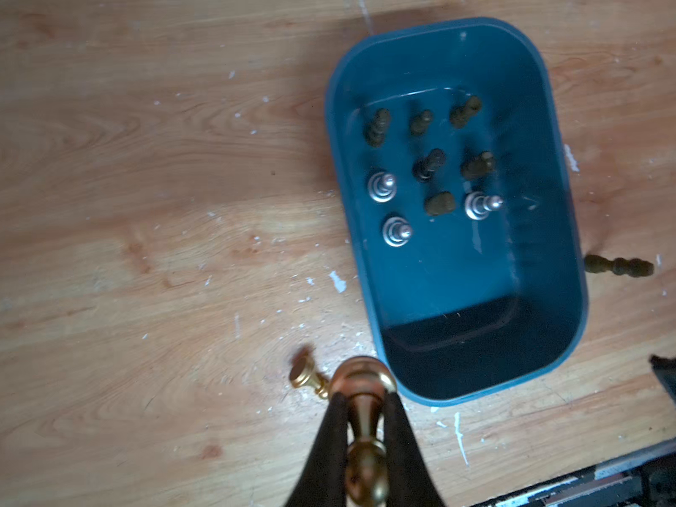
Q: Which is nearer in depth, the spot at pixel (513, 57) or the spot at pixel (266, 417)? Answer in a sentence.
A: Comparing how far the spot at pixel (513, 57) and the spot at pixel (266, 417) are from the camera, the nearer is the spot at pixel (513, 57).
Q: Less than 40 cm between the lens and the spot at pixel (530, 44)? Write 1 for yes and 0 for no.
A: 1
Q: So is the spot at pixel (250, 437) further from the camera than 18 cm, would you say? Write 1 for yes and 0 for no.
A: 1
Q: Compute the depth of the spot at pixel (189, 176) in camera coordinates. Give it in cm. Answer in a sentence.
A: The spot at pixel (189, 176) sits 24.8 cm from the camera.
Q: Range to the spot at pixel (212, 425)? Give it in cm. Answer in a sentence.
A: The spot at pixel (212, 425) is at a depth of 26.0 cm.
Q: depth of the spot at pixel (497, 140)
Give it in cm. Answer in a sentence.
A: The spot at pixel (497, 140) appears at a camera distance of 24.7 cm.
